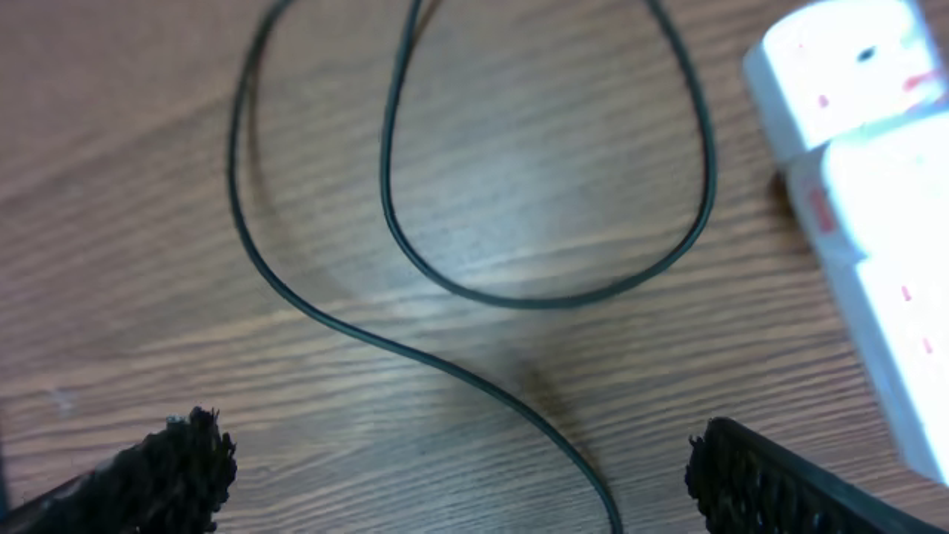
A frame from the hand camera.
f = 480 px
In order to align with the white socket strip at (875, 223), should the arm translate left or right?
Right!
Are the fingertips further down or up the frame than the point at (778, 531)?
In the frame, the fingertips appear further up.
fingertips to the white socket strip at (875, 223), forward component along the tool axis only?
Close to 0.090 metres.
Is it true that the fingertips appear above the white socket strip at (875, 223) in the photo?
No.
